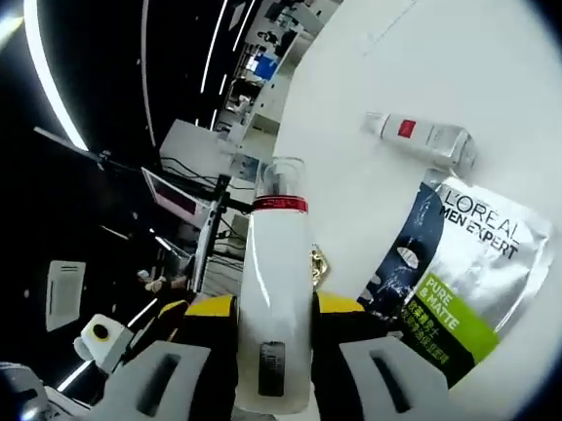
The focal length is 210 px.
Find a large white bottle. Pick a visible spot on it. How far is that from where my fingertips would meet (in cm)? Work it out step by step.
Where the fingertips would meet: at (291, 287), depth ≈ 12.8 cm
Large white bottle: at (275, 290), depth ≈ 9.5 cm
Forward = object depth − fingertip depth = 9.5 − 12.8 = -3.3 cm
Right of the fingertips ≈ -1.0 cm
Down from the fingertips ≈ -1.2 cm
Total distance = √(forward² + right² + down²) = √((-3.3)² + (-1.0)² + (-1.2)²) = 3.7 cm
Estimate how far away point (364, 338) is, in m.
0.063
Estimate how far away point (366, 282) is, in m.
0.156
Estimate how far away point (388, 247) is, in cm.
14.7
